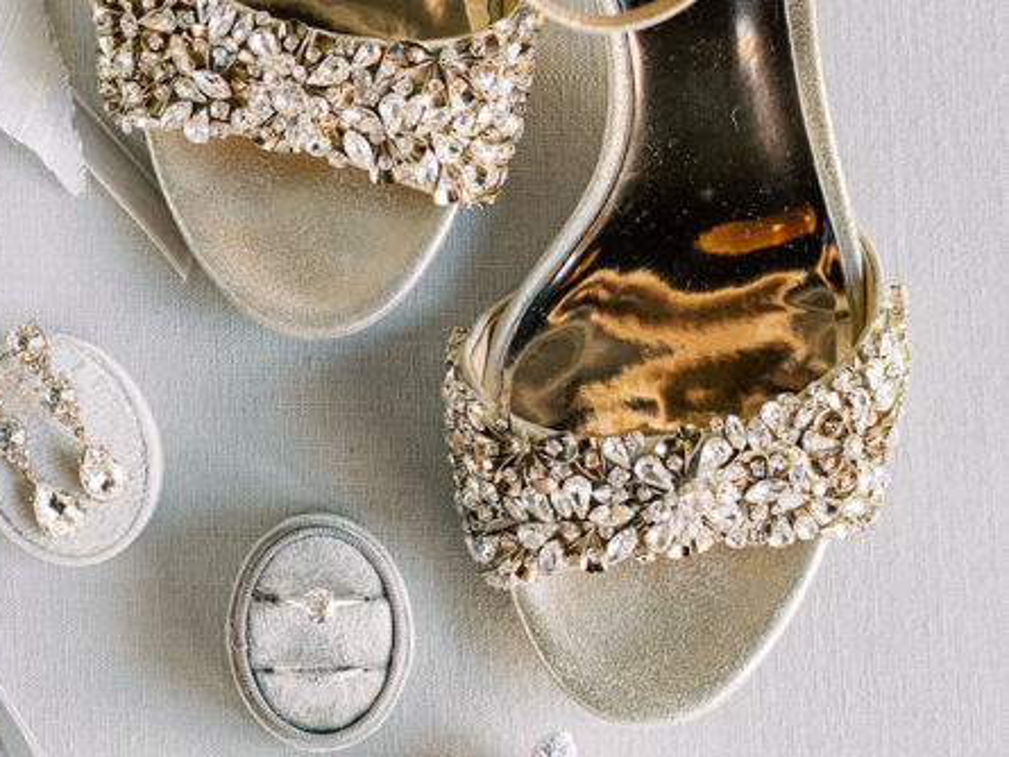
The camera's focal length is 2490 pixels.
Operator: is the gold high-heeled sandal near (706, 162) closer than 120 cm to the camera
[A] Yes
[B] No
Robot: [A]
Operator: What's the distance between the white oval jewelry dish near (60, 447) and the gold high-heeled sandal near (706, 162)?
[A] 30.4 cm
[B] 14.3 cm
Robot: [B]
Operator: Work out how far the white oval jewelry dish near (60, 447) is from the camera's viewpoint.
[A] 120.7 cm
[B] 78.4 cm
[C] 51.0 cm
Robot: [C]
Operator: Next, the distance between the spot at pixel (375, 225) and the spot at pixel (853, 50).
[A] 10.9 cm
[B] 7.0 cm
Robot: [A]
